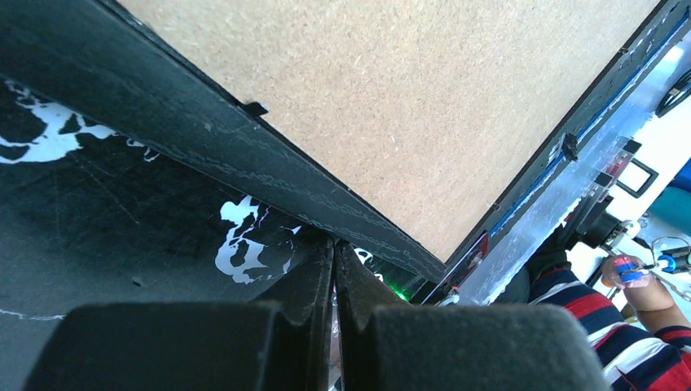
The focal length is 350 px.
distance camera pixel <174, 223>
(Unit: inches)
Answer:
approx. 3.7 in
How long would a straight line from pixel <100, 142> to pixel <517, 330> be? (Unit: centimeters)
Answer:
approx. 7.9 cm
